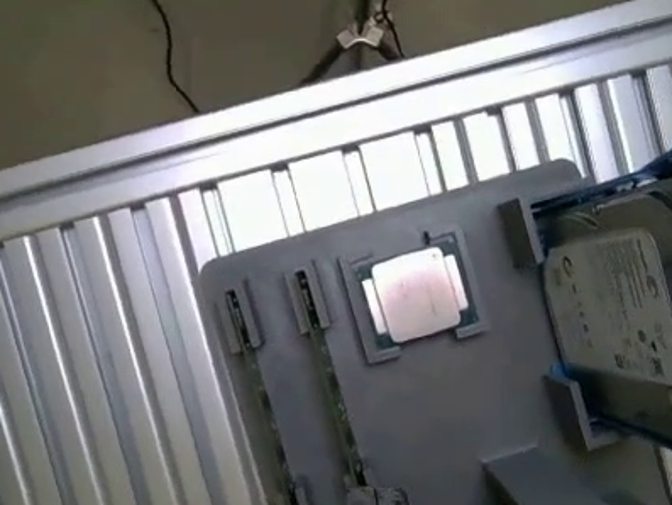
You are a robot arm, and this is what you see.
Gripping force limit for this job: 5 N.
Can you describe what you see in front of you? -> A gray fixture plate sits on a shiny silver metal surface and holds several computer parts. There is a processor chip near the middle, two thin circuit boards standing in slots to its left, and a hard drive on the right. Beyond the metal edge there is a plain floor with a dark cable on it.
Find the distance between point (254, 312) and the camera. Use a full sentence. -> Point (254, 312) has a depth from the camera of 34 centimetres.
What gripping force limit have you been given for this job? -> 5 N
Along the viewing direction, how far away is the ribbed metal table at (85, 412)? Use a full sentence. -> The ribbed metal table at (85, 412) sits 35 centimetres from the camera.
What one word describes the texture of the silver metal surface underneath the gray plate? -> Ribbed
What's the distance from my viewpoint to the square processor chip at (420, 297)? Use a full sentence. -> The estimated depth of the square processor chip at (420, 297) from the camera is 34 centimetres.
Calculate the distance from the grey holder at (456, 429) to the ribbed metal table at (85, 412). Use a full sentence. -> The Euclidean distance from the grey holder at (456, 429) to the ribbed metal table at (85, 412) measures 20 centimetres.
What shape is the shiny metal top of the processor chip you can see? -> Roughly square with rounded corners
